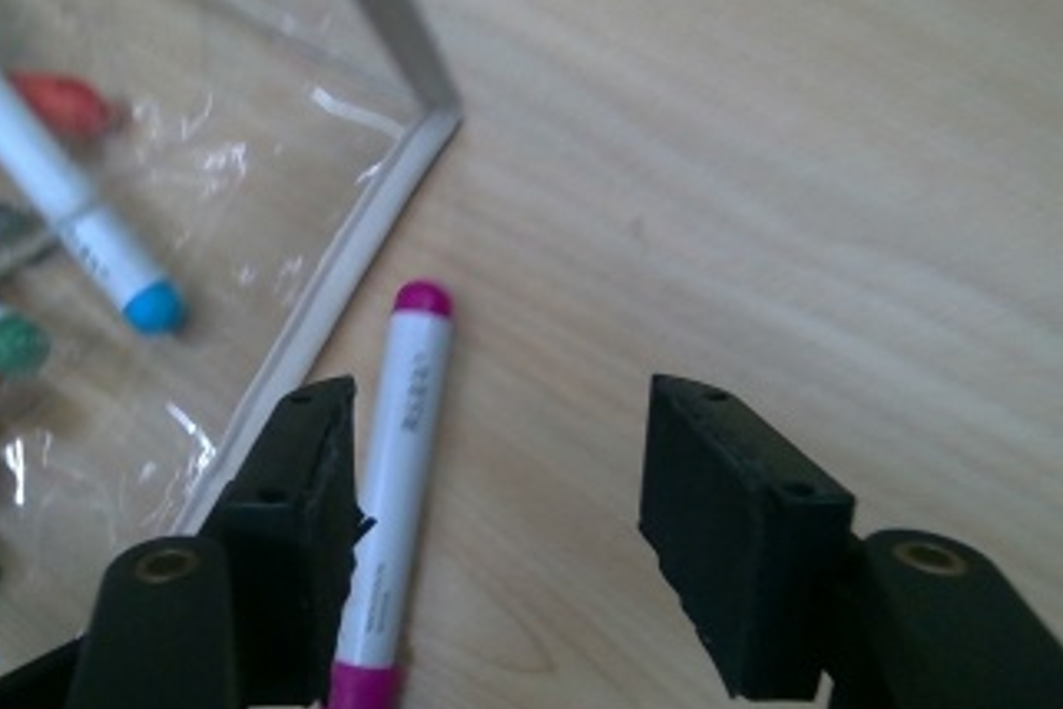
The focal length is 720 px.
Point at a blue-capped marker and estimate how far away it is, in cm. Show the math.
Position in the image: (101, 240)
Opposite edges: (18, 185), (62, 149)
Size in pixels = sqrt((62 - 18)^2 + (185 - 149)^2) = 57 px
True size: about 1.4 cm
Depth = focal length * true size / size in pixels = 720 * 1.4 / 57 = 17.7 cm
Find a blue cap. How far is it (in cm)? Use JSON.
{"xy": [153, 309], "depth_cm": 17.8}
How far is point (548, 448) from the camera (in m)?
0.175
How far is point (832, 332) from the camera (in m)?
0.169
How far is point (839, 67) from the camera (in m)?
0.178
